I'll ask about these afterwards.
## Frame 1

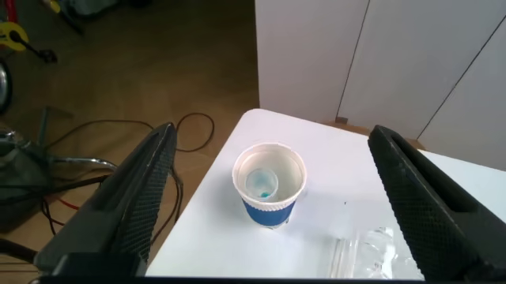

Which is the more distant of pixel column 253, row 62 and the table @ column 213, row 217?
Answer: pixel column 253, row 62
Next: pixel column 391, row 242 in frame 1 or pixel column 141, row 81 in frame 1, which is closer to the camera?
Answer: pixel column 391, row 242 in frame 1
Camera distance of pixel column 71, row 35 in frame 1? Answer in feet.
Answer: around 7.6 ft
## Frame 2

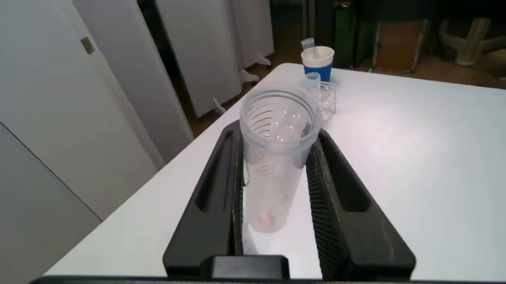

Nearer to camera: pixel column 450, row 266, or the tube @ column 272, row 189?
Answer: the tube @ column 272, row 189
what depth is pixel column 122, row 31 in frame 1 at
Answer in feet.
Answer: around 7.5 ft
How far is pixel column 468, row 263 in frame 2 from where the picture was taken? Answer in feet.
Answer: around 1.0 ft
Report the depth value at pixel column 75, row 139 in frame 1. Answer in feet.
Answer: around 5.0 ft
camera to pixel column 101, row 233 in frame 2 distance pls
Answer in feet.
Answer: around 1.5 ft
